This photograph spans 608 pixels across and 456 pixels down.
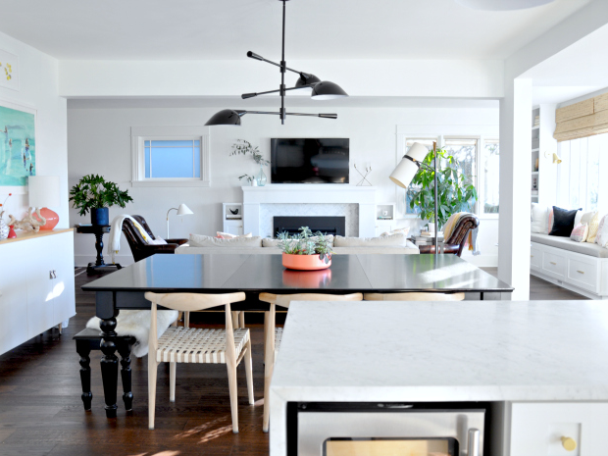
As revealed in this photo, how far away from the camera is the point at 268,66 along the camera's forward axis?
16.9 ft

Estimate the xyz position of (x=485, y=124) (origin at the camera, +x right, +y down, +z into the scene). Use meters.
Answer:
(2.85, -1.63, 7.95)

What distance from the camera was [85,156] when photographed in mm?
7954

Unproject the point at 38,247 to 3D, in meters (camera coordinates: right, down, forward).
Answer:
(-1.99, 0.15, 3.83)

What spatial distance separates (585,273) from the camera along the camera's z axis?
18.3 ft

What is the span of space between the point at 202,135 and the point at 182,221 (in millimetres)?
1368

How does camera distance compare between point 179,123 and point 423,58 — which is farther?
point 179,123

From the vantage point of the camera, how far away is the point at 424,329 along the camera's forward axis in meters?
1.25

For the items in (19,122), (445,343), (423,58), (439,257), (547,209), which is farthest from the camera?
(547,209)

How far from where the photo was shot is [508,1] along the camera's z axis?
1.24m

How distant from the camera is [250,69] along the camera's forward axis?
5171mm

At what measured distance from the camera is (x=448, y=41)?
179 inches

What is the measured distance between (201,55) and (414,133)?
13.2 feet

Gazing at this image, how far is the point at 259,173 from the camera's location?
7.97 metres

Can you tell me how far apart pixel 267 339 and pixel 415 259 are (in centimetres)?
137

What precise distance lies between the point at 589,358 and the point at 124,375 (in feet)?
7.62

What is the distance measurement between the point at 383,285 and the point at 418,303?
873 millimetres

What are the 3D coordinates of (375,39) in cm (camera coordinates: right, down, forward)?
(62, -165, 447)

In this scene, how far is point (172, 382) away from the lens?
2840 millimetres

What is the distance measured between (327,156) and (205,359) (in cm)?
585

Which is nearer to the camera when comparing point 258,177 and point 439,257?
point 439,257

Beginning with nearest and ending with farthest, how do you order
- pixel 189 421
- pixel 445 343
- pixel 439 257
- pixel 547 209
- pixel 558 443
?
1. pixel 558 443
2. pixel 445 343
3. pixel 189 421
4. pixel 439 257
5. pixel 547 209

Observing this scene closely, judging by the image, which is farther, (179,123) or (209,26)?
(179,123)
